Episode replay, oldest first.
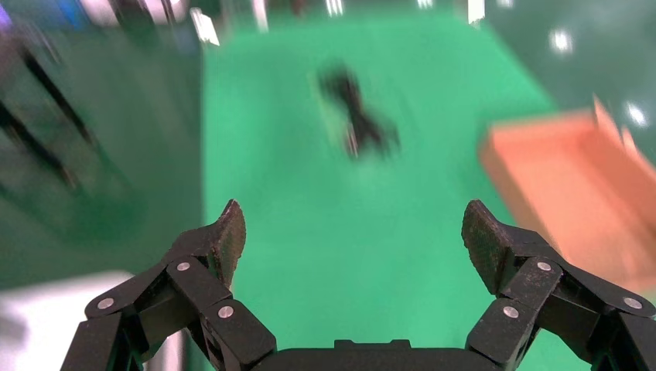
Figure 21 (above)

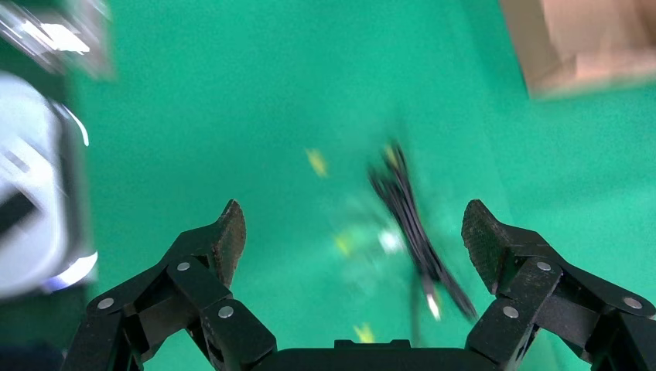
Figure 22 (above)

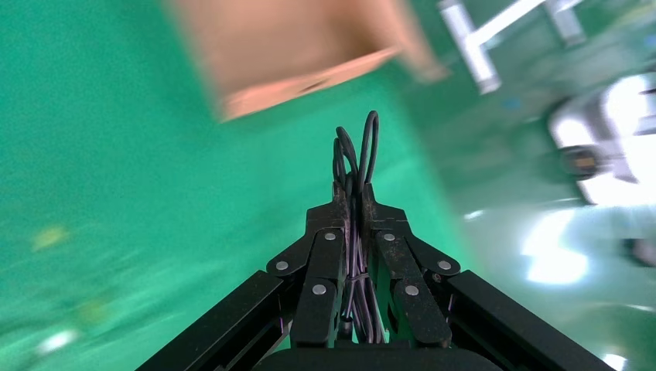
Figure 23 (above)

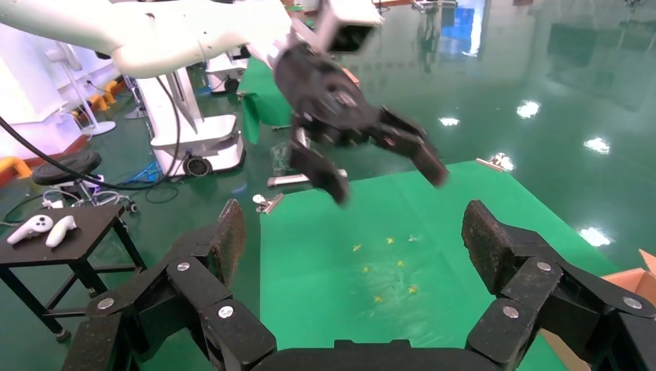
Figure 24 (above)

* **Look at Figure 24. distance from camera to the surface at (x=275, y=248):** 66 centimetres
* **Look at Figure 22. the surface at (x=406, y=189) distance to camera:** 28 centimetres
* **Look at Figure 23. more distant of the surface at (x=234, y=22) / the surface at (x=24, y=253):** the surface at (x=234, y=22)
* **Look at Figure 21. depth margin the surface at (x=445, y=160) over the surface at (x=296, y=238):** 8 centimetres
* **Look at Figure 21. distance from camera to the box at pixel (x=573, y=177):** 48 centimetres
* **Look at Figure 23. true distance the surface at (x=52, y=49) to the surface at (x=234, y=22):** 15 centimetres
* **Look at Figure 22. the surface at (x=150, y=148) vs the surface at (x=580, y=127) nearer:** the surface at (x=150, y=148)
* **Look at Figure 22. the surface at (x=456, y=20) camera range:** 33 centimetres
